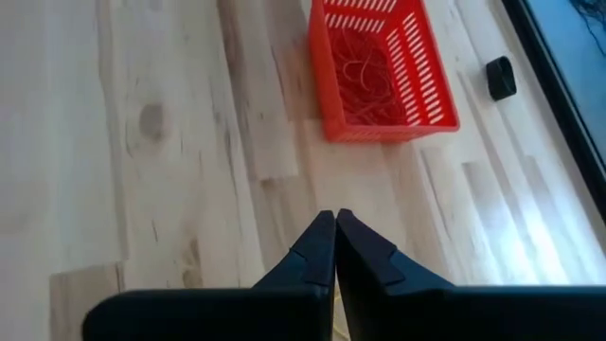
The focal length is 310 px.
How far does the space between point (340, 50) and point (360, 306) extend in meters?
0.283

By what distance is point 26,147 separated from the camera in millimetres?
205

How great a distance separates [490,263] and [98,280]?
0.329 meters

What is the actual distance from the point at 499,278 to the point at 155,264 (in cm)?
30.4

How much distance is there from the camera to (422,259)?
27.5 centimetres

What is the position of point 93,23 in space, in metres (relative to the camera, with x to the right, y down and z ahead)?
(-0.175, -0.119, 0.246)

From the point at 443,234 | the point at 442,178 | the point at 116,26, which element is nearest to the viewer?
the point at 116,26

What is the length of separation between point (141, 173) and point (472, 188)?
309 mm

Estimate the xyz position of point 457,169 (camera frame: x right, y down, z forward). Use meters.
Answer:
(0.155, -0.002, 0.320)

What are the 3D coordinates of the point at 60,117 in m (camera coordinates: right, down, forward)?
(-0.178, -0.038, 0.217)

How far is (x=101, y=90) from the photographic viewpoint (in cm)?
23.2

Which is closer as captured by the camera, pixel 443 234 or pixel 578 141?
pixel 443 234

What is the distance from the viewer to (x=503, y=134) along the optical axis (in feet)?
1.176

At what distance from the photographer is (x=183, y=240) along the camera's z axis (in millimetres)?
219

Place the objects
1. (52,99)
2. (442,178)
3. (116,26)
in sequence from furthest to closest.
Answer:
(442,178) > (116,26) > (52,99)

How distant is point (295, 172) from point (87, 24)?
0.205 m

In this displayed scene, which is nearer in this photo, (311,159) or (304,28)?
(311,159)

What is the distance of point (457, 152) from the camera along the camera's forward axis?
0.327 metres

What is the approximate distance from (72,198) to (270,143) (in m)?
0.145

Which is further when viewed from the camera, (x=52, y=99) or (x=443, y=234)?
(x=443, y=234)

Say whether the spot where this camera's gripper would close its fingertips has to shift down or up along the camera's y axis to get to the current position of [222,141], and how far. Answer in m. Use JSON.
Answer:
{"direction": "up", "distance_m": 0.042}

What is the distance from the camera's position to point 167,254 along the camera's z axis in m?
0.213

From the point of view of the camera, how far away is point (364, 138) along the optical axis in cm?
26.9

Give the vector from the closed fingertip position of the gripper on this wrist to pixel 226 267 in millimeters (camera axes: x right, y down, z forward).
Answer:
(-71, 51, 114)

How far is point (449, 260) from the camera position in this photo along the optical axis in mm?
284

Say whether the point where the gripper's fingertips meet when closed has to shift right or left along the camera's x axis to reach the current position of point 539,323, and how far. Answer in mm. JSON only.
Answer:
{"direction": "right", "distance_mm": 16}

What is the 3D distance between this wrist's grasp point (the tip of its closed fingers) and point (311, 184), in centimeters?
15.5
